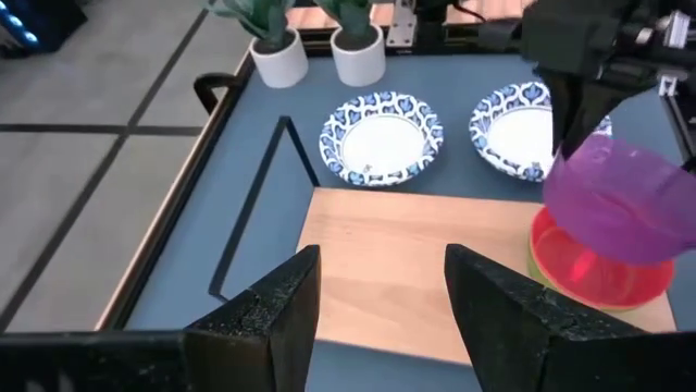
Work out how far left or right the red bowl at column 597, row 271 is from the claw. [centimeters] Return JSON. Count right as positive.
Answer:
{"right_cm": 23.4}
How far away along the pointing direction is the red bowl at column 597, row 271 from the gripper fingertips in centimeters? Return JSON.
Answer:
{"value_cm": 20.5}
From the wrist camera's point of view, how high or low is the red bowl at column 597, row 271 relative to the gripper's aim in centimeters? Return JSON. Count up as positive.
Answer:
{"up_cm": -13.1}
